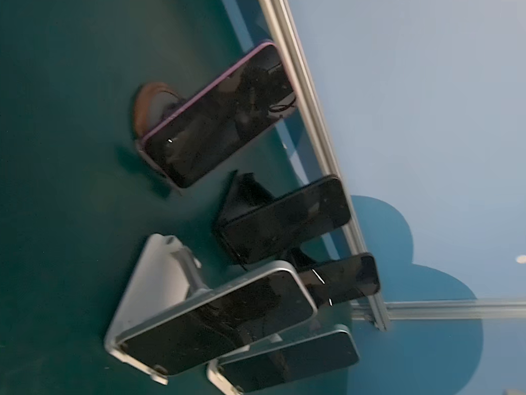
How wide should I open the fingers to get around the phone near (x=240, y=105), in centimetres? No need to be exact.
roughly 6 cm
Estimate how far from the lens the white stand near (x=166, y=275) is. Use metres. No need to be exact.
roughly 0.32 m
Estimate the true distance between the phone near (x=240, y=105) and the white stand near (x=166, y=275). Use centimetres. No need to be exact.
roughly 16 cm
